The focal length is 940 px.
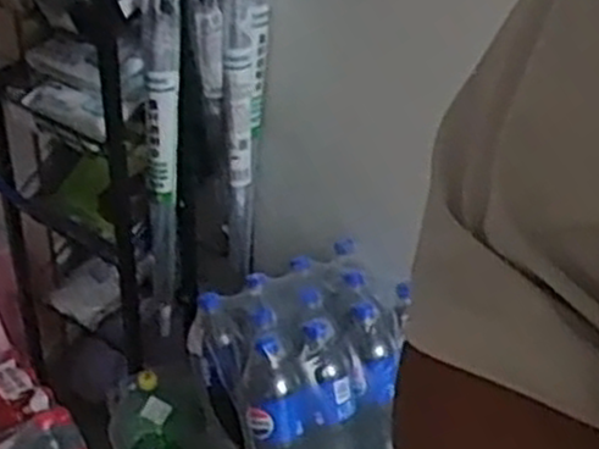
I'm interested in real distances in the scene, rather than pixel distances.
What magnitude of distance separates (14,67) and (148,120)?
0.24 metres

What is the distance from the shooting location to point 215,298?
4.418 feet

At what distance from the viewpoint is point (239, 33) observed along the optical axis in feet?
4.57

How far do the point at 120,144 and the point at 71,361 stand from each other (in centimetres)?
58.9

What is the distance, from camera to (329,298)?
137.0 cm

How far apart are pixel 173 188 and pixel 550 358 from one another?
1169 mm

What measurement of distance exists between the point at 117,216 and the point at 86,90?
0.24m

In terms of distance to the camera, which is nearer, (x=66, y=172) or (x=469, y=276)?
(x=469, y=276)

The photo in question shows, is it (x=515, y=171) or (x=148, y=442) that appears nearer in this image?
(x=515, y=171)

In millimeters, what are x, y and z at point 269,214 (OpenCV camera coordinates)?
(-55, -18, 1688)

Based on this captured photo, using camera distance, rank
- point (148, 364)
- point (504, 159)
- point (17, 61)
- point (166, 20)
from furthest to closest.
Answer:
point (148, 364), point (17, 61), point (166, 20), point (504, 159)

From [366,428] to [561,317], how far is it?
1046mm

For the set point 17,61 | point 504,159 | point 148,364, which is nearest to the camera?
point 504,159

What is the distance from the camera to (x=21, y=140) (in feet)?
4.83

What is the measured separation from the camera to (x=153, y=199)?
1.45 meters

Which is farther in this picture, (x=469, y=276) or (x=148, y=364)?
(x=148, y=364)

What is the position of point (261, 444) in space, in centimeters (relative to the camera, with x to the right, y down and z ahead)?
(-5.1, 29.7, 125.7)

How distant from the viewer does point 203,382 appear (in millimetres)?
1330

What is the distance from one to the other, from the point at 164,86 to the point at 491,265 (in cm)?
103.5

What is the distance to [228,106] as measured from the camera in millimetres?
1412

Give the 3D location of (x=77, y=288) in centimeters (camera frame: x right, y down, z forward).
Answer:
(-38.6, 11.2, 162.9)

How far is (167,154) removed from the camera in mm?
1390

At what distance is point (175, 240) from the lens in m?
1.55
